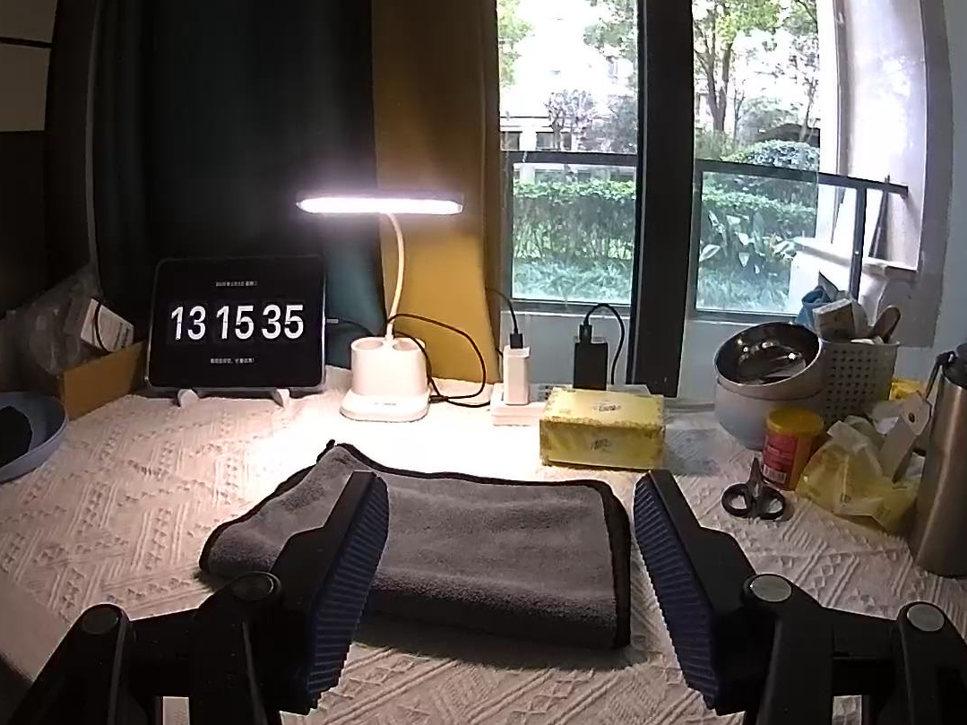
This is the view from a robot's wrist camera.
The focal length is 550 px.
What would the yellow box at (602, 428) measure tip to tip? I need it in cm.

11.9 cm

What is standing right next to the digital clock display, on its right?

A white desk lamp is next to the clock display.

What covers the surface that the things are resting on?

A pale, textured cloth

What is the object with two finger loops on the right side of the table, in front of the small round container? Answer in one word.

Scissors

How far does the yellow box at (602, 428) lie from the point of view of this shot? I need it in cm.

51.1 cm

